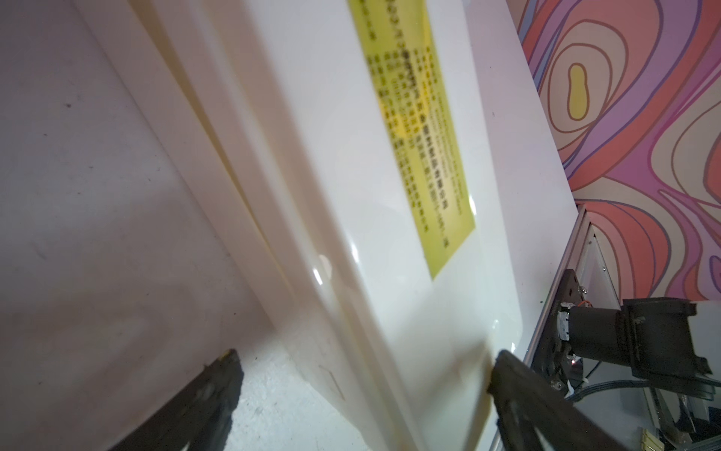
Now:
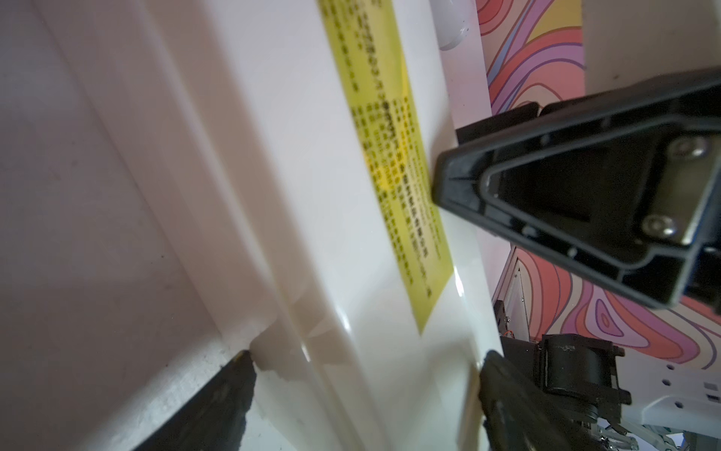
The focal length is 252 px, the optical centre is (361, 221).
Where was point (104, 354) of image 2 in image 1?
[195, 295]
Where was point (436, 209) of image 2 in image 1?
moved
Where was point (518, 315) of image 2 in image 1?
[599, 284]
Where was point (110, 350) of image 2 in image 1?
[198, 292]
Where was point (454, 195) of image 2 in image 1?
moved
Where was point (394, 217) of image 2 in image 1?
moved
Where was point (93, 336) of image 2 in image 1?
[187, 281]
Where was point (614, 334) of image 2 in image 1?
out of view
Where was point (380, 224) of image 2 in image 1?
moved
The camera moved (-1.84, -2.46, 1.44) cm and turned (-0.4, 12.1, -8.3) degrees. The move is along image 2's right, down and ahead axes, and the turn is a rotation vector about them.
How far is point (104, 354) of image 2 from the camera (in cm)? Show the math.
In image 1: (195, 295)
Lens distortion: small, but non-square pixels can throw off triangulation
Depth by eye: about 8.8 cm
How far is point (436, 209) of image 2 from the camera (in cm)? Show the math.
In image 1: it moved, so can't triangulate
Depth by eye: about 8.4 cm
